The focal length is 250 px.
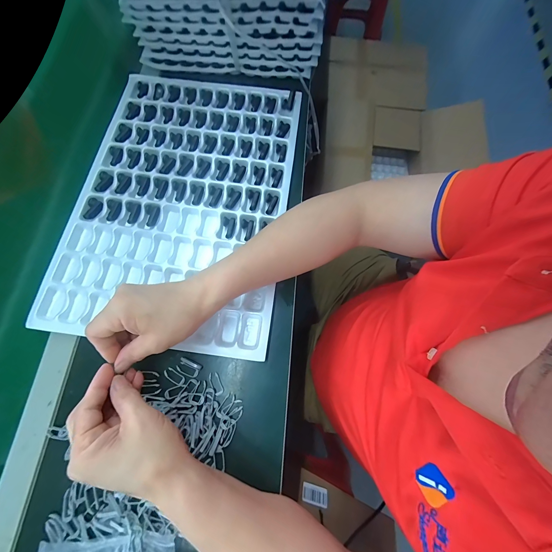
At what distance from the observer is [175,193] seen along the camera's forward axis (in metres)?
0.410

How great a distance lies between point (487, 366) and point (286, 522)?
9.78 inches

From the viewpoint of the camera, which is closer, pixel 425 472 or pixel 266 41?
pixel 425 472

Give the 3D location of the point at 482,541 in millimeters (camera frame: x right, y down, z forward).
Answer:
(132, 170, 161)

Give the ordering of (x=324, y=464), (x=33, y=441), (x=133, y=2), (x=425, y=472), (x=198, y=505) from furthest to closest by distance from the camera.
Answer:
(x=324, y=464) > (x=133, y=2) > (x=33, y=441) > (x=198, y=505) > (x=425, y=472)

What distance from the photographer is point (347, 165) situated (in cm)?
101.6

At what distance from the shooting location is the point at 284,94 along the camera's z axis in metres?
0.456

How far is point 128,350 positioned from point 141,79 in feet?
1.604

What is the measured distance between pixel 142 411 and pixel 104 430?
3.6 centimetres

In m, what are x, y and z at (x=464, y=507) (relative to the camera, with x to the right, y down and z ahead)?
(0.132, 0.163, 0.177)

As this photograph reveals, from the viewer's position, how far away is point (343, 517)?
47.6cm

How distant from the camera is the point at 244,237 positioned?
390 mm

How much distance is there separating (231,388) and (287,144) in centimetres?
39.7

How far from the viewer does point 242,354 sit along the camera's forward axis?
1.095 ft

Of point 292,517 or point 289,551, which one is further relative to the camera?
point 292,517

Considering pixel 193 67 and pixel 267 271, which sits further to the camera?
pixel 193 67

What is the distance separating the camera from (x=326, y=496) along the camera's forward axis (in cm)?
49.8

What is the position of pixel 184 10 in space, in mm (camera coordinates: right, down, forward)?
(-147, -423, 401)

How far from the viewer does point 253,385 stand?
13.49 inches

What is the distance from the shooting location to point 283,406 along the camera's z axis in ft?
1.094

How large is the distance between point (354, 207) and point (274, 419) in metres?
0.288

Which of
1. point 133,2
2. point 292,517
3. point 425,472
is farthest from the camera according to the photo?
point 133,2

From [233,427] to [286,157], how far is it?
0.413 meters
